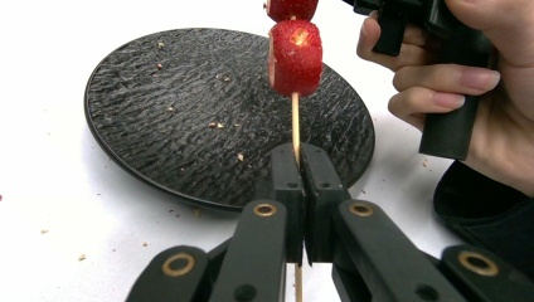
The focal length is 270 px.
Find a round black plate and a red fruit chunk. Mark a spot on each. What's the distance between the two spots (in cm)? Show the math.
Round black plate: at (154, 103), depth: about 19.1 cm
Red fruit chunk: at (295, 48), depth: about 9.3 cm
Offset across the image: about 8.9 cm
Depth offset = 19.1 - 9.3 = 9.8 cm
Distance = sqrt(offset across the image^2 + depth offset^2) = sqrt(8.9^2 + 9.8^2) = 13.2 cm
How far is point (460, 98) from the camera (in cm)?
14.2
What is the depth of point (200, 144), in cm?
17.6
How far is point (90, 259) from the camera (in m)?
0.127
